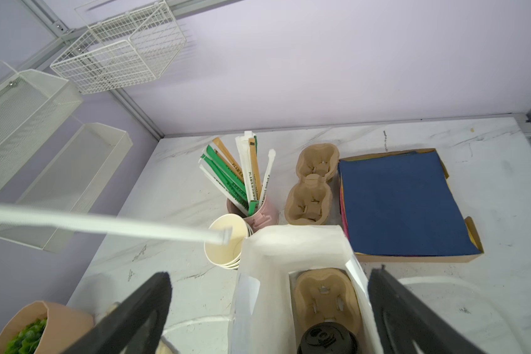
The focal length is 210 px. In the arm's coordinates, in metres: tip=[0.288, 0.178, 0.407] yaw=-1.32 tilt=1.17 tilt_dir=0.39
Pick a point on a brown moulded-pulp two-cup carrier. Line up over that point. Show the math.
Brown moulded-pulp two-cup carrier: pixel (309, 197)
Spot straight below the gripper: (329, 327)
Offset right in the image ≈ -0.010 m
Offset up in the image ≈ 0.241 m
Image right, in the arm's axes = (cos(yaw), sin(yaw)) = (cos(-1.32), sin(-1.32)) = (0.248, -0.969)
Image up, in the arm's axes = (-sin(yaw), cos(yaw)) = (0.969, 0.248)
Move = offset right × image right + offset up × image up = -0.010 × (0.248, -0.969) + 0.241 × (0.969, 0.248) = (0.231, 0.069) m
Goal = tip + move = (0.288, 0.178) + (0.231, 0.069) = (0.519, 0.247) m
Length of the move = √(0.231² + 0.069²) = 0.241 m
Lined up before moving (within 0.02 m)? 0.241 ≥ 0.02, so no
